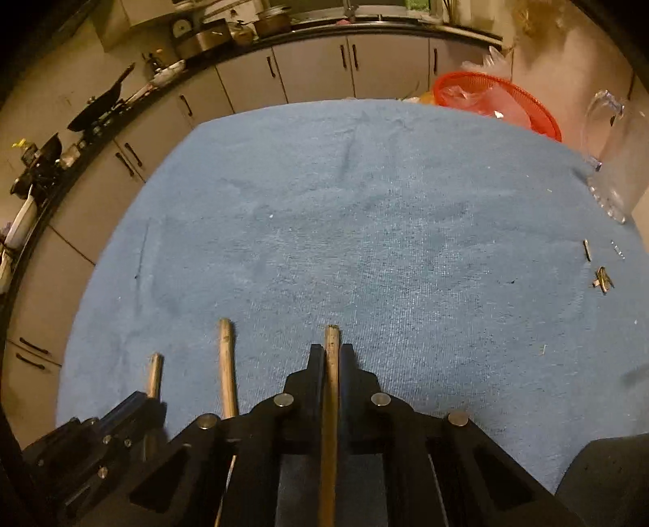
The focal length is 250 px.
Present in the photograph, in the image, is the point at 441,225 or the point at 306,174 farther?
the point at 306,174

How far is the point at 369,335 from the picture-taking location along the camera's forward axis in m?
0.129

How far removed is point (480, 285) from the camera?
0.431ft

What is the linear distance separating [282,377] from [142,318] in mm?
128

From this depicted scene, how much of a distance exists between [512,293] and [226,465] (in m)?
0.170

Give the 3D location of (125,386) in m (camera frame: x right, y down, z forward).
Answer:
(-0.155, 0.076, 0.131)

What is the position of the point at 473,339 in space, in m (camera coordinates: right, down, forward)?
(0.080, 0.029, 0.118)

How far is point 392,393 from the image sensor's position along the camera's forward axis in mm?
114

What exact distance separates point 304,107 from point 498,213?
10.74 inches

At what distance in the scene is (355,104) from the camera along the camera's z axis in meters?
0.258

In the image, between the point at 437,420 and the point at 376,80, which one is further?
the point at 376,80

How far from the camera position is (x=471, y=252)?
142mm

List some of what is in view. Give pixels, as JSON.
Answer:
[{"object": "dark utensil holder", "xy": [608, 478]}, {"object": "clear jug", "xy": [612, 162]}]

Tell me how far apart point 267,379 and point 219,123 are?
0.376 metres

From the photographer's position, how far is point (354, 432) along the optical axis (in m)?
0.067

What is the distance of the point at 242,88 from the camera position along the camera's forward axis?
0.990m

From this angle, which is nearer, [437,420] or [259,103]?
[437,420]

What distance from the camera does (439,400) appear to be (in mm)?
108
